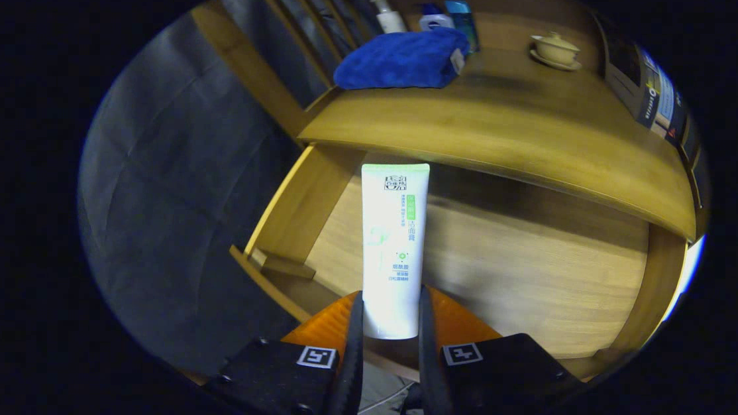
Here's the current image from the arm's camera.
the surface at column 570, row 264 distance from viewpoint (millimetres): 164
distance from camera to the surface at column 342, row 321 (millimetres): 99
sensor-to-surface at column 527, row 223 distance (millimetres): 211
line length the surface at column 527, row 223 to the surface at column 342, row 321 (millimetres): 238
